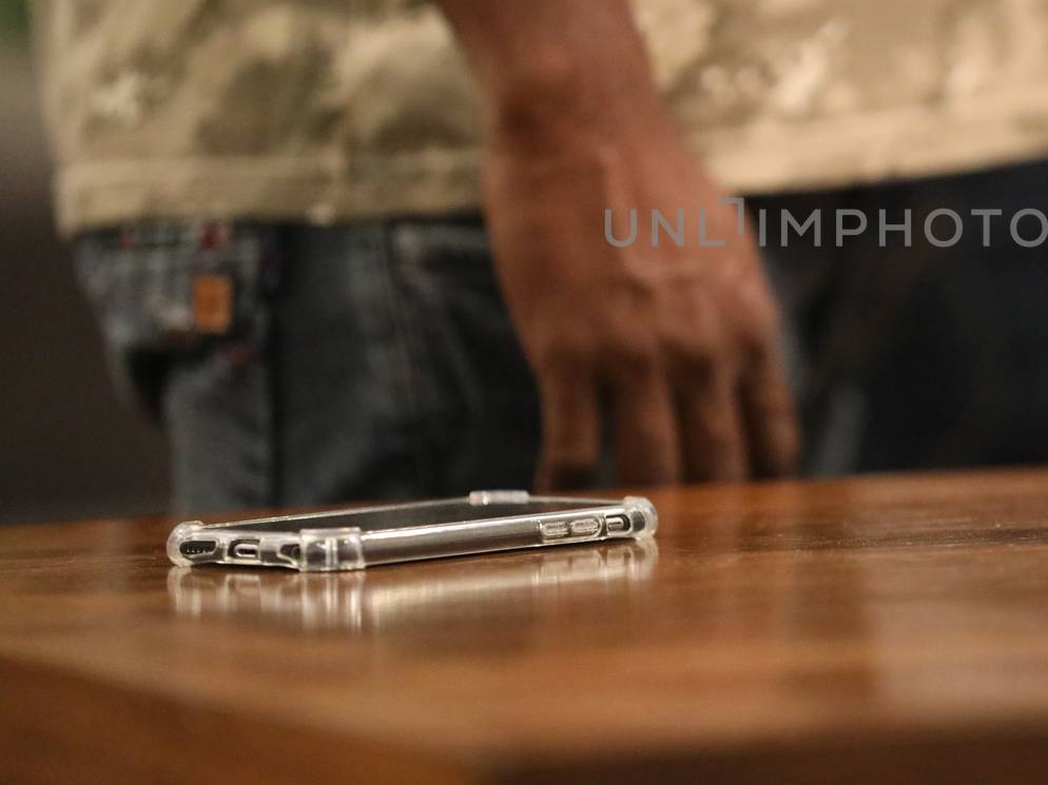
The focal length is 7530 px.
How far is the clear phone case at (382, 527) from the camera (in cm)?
225.0
